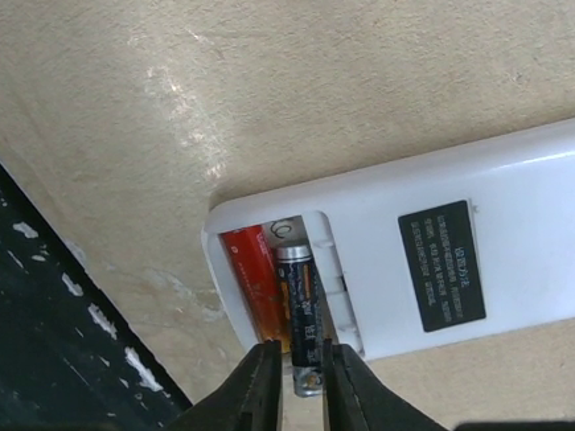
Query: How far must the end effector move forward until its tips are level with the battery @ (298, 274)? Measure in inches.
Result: 0.4 inches
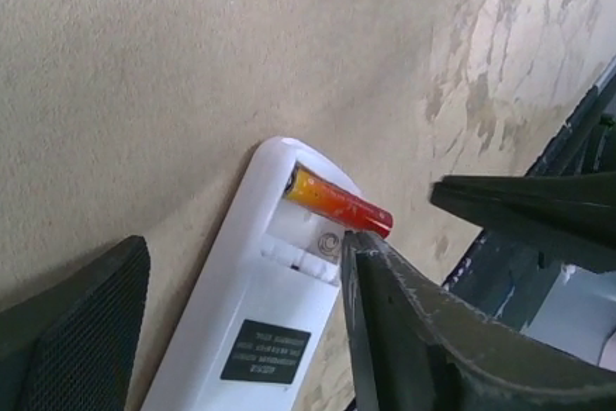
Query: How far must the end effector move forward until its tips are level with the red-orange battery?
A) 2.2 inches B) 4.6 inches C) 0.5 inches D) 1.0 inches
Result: D
